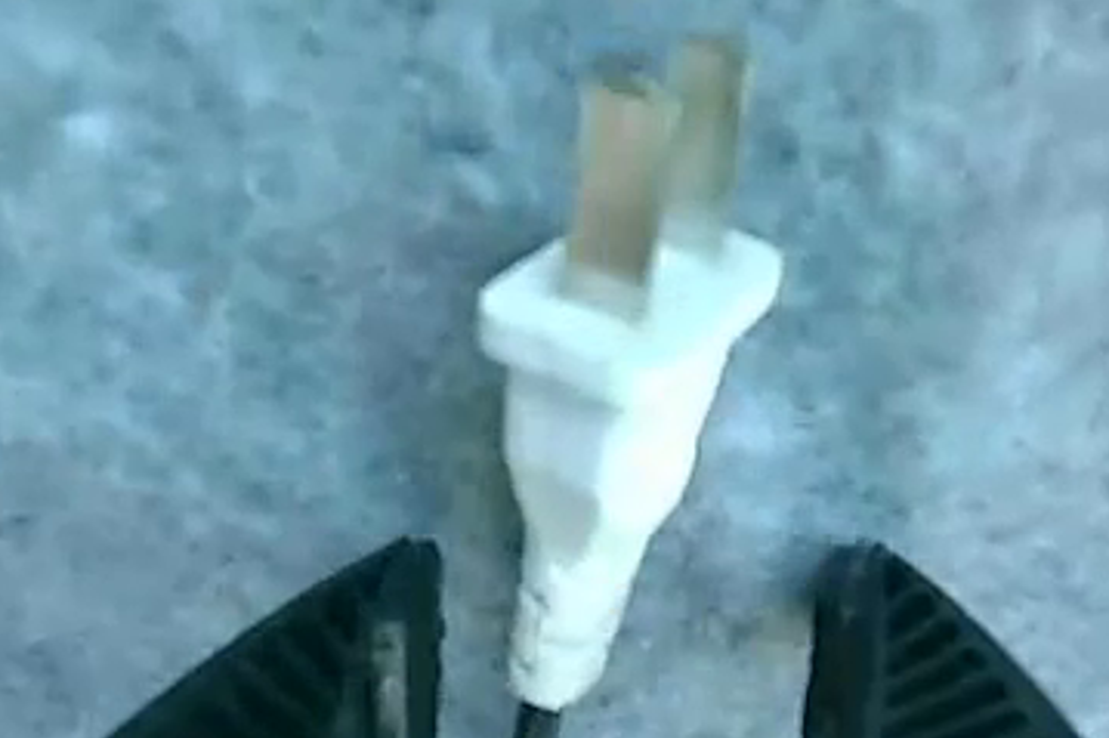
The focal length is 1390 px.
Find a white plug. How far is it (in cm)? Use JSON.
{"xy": [616, 328], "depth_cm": 9.5}
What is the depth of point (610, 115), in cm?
9.2
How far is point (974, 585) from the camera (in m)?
0.120
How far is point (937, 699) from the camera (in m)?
0.101
